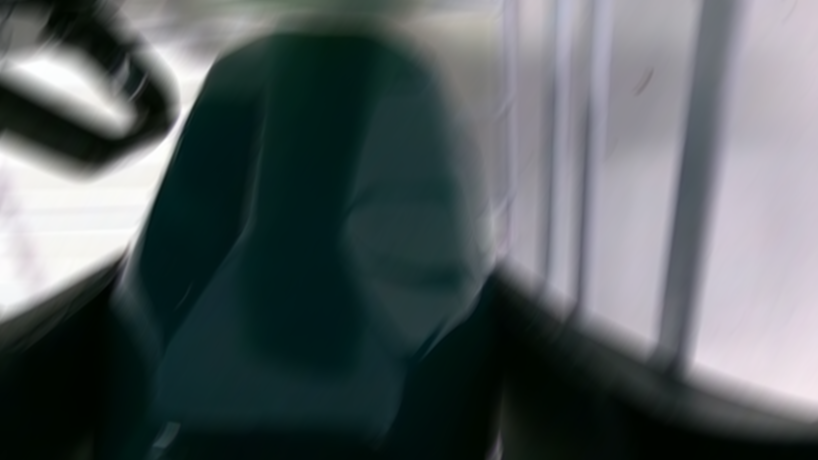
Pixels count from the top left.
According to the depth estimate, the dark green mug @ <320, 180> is 11 cm from the camera.
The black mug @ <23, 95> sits 7 cm from the gripper's fingertips.
